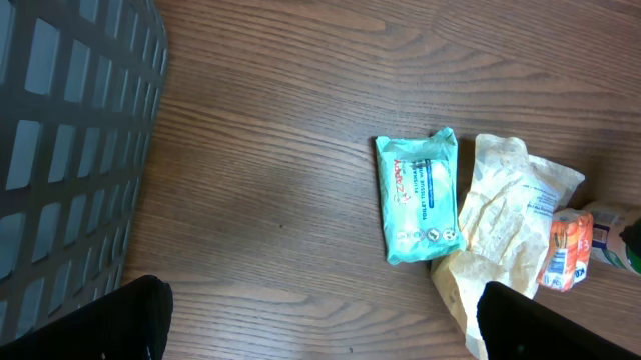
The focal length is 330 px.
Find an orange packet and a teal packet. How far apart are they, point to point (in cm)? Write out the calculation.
Orange packet: pixel (564, 270), depth ≈ 30.9 cm
Teal packet: pixel (417, 161), depth ≈ 30.6 cm
Offset in the image plane ≈ 17.7 cm
Depth offset = 30.9 - 30.6 = 0.3 cm
Total distance = √(offset in the image plane² + depth offset²) = √(17.7² + 0.3²) = 17.7 cm
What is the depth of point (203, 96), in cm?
30.4
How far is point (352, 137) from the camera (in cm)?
32.3
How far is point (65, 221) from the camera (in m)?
0.17
